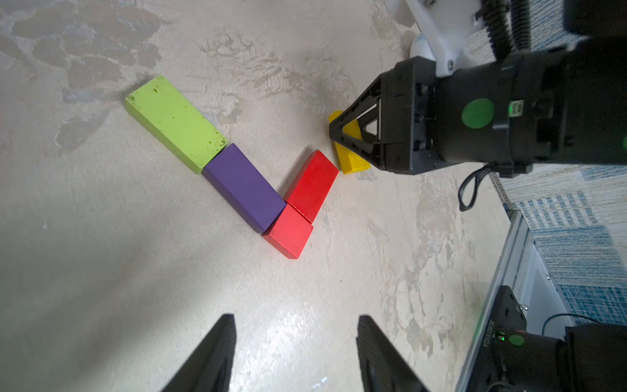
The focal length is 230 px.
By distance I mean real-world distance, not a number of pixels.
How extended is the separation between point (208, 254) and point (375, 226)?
17.5cm

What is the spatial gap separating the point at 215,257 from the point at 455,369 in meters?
0.306

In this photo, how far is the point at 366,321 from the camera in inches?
3.60

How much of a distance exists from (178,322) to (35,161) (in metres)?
0.116

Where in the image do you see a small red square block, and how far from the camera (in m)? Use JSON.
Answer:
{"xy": [289, 232], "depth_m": 0.182}

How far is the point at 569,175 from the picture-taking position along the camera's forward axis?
0.455 meters

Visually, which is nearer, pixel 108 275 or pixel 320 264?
pixel 108 275

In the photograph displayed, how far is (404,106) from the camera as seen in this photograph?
156 mm

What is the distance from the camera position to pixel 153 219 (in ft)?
0.474

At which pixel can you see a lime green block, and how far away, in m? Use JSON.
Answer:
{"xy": [174, 121], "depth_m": 0.152}

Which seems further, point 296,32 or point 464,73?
point 296,32

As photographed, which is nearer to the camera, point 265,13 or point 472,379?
point 265,13

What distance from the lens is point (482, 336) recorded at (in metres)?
0.331

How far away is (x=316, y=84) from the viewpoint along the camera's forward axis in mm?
264

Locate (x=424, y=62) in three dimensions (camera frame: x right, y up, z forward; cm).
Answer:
(6.9, 7.9, 15.1)

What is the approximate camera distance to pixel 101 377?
4.52 inches

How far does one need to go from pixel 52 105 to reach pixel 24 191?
0.050m

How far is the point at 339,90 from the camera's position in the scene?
283mm

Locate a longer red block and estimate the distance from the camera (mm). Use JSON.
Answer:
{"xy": [312, 185], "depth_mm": 207}

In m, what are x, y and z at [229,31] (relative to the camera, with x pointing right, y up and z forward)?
(-0.078, 0.142, 0.212)

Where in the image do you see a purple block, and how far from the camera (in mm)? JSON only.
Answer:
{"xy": [244, 187], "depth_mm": 169}
